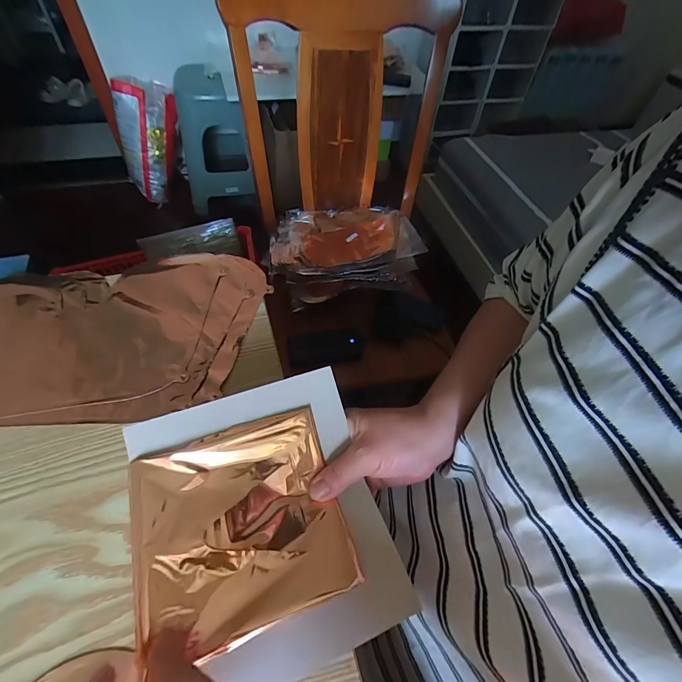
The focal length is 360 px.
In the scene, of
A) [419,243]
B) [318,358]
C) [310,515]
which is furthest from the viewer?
[419,243]

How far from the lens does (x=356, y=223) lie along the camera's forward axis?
0.91 metres

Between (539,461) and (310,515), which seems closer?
(539,461)

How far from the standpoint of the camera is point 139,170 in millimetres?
1808

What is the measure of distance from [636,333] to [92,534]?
393 mm

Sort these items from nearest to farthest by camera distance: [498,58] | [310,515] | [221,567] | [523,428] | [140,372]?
1. [523,428]
2. [221,567]
3. [310,515]
4. [140,372]
5. [498,58]

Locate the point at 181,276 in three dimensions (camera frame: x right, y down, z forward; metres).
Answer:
(-0.206, -0.083, 0.464)

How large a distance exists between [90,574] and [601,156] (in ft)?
6.90

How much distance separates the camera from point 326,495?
280mm

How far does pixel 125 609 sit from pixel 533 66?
289.6 cm

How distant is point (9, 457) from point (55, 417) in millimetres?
44

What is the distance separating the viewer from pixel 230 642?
0.742 feet

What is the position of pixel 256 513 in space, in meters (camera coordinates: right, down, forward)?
(-0.062, 0.128, 0.266)

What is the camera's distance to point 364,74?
2.788 ft

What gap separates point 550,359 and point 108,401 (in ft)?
1.25

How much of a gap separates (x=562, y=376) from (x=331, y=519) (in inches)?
7.54

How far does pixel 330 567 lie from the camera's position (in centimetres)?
25.9

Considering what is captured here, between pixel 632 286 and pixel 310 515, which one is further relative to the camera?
pixel 310 515

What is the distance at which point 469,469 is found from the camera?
0.29 metres

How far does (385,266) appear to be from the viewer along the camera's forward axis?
0.81m

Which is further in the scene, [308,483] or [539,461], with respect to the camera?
[308,483]

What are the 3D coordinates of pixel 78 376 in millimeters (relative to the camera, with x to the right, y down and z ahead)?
(-265, 36, 362)

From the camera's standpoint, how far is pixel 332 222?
90.6cm
